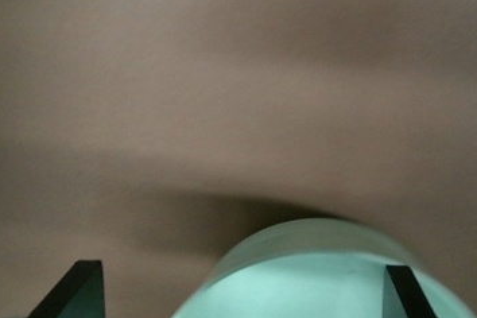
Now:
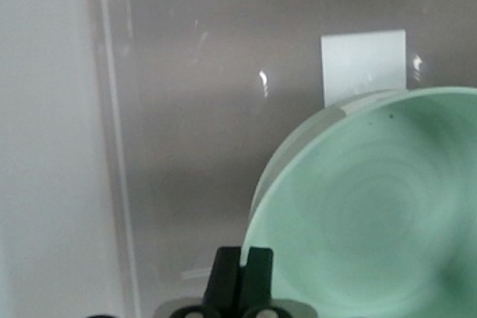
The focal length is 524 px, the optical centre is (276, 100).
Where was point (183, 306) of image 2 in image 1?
on the gripper
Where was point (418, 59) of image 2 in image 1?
out of view
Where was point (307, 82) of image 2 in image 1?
out of view
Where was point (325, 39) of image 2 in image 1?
out of view
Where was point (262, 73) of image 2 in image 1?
out of view
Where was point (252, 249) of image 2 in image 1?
on the gripper
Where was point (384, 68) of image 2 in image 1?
out of view
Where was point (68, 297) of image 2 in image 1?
out of view
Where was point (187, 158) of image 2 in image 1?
out of view
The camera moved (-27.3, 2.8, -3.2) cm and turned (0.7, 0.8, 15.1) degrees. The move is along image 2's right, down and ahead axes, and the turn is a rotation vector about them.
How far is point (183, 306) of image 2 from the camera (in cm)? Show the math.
In image 1: it moves with the camera, so can't triangulate
Depth by eye ≈ 12.4 cm
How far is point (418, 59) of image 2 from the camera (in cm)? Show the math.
In image 1: out of view, so can't triangulate
Depth by eye ≈ 22.4 cm
